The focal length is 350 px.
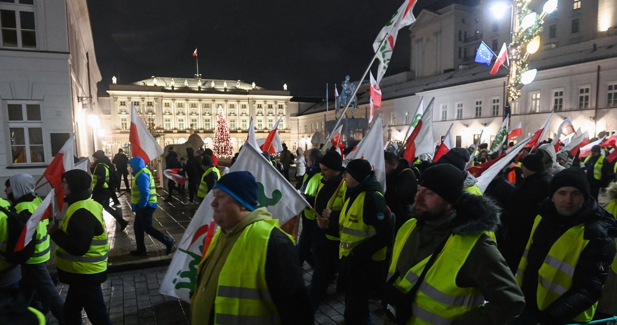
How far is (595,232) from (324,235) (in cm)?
256

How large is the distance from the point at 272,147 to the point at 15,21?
10622mm

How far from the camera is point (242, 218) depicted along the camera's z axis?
208 cm

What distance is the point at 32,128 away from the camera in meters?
12.9

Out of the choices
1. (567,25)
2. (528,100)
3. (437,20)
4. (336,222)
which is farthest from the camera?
(437,20)

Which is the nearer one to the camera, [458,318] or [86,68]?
[458,318]

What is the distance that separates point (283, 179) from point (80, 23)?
24.1 metres

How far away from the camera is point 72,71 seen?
1448cm

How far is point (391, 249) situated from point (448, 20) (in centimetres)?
5236

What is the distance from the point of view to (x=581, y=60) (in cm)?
2600

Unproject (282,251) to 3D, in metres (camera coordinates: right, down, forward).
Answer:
(-0.14, 0.49, 1.93)

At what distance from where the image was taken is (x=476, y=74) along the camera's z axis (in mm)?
36000

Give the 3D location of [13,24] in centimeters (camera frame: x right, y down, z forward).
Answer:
(-1035, -484, 1234)

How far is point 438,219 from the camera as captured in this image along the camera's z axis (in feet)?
6.90

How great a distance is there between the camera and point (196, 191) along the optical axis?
13.9 m

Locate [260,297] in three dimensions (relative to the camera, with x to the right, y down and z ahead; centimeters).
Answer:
(-27, 74, 194)

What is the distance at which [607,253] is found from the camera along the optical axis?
7.72 feet

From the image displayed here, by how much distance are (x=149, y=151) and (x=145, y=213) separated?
118 centimetres

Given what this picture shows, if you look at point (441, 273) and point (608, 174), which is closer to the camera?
point (441, 273)

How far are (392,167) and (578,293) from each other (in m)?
3.02

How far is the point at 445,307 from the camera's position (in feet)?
6.26

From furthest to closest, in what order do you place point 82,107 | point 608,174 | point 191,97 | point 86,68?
1. point 191,97
2. point 86,68
3. point 82,107
4. point 608,174

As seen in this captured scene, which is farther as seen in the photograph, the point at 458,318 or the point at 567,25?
the point at 567,25
